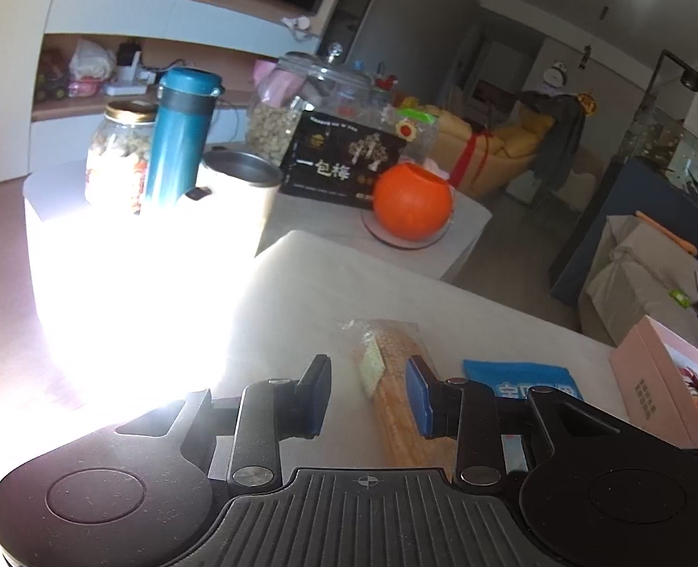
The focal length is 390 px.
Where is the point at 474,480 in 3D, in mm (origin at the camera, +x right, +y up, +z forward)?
(22, -36, 61)

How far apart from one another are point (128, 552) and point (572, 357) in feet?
1.284

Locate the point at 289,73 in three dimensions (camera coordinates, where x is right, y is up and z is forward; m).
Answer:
(-0.126, 0.429, 0.702)

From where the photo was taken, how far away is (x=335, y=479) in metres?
0.061

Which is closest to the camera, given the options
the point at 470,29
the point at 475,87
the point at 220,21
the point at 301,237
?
the point at 301,237

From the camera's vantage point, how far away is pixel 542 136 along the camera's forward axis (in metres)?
1.700

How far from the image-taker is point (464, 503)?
0.053 meters

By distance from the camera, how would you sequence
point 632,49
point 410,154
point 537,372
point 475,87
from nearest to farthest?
1. point 537,372
2. point 410,154
3. point 632,49
4. point 475,87

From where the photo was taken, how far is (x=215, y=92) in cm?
35.7

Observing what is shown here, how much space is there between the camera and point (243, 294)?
0.255m

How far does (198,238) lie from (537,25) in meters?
5.754

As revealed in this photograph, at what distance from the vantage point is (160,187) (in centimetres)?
38.7

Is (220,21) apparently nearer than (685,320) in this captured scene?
No

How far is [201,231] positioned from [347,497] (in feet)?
1.079

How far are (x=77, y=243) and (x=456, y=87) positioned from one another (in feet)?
14.989

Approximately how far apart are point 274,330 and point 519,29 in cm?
600.8

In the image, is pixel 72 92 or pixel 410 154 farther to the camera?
pixel 72 92

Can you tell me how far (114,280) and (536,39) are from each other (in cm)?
606.0

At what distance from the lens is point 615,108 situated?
12.874ft

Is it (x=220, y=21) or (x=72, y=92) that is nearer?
(x=72, y=92)

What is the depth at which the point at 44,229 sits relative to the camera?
402mm

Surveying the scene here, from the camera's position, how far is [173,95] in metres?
0.339

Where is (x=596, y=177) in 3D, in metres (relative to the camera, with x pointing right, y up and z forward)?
(1.913, 0.816, 2.474)
